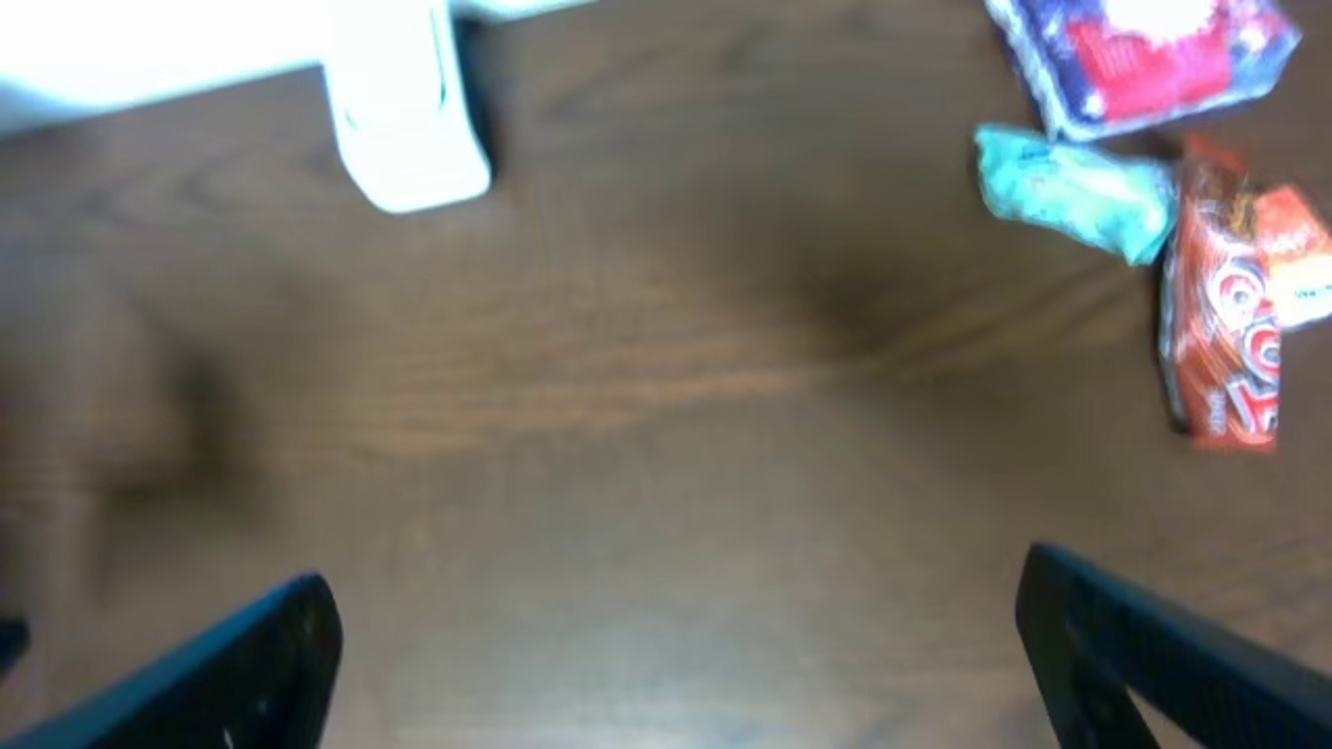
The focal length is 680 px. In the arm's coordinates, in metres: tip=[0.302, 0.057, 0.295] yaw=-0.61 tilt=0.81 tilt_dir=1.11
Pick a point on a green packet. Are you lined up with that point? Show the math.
Green packet: at (1056, 186)
Going straight down, the gripper lands at: (746, 632)
Error right in the picture ≈ 0.191 m
Error up in the picture ≈ 0.243 m
Picture right, in the arm's axes = (cos(yaw), sin(yaw)) = (cos(-0.61), sin(-0.61)) = (0.820, -0.573)
Picture up, in the arm's axes = (-sin(yaw), cos(yaw)) = (0.573, 0.820)
Move = error right × picture right + error up × picture up = 0.191 × (0.820, -0.573) + 0.243 × (0.573, 0.820) = (0.296, 0.090) m
Target = tip + move = (0.302, 0.057) + (0.296, 0.090) = (0.598, 0.147) m
Distance to move = √(0.296² + 0.090²) = 0.309 m
Lined up (within 0.02 m)? 0.309 ≥ 0.02, so no
